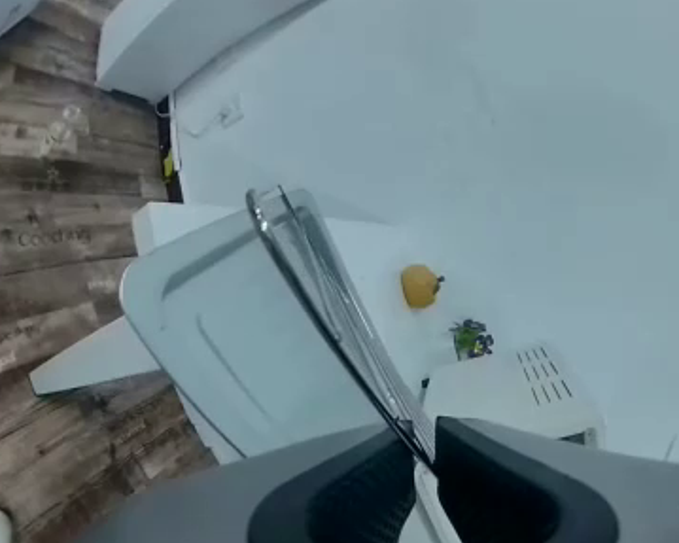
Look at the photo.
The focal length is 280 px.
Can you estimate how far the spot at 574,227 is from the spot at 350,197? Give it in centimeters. 56.9 centimetres.
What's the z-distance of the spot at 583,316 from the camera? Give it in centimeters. 53.0 centimetres.
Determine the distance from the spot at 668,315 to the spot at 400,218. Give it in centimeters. 78.0 centimetres.
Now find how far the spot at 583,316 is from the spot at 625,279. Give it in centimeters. 14.9 centimetres.
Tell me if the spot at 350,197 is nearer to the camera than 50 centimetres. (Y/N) N.
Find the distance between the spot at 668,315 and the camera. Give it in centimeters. 42.1 centimetres.
